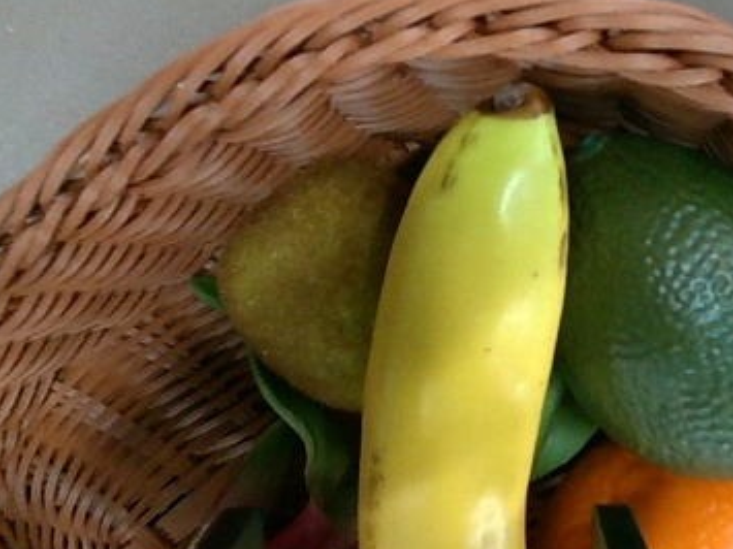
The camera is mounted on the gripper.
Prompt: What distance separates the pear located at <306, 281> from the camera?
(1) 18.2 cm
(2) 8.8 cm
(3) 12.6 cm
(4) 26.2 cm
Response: (1)

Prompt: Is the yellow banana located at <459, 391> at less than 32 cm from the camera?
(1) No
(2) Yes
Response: (2)

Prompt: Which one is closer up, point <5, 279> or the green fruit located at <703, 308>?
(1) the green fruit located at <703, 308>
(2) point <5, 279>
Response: (1)

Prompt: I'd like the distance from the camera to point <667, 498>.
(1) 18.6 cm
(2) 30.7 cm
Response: (1)

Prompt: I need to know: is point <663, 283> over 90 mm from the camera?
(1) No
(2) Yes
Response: (2)

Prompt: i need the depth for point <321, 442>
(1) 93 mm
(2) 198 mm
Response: (2)

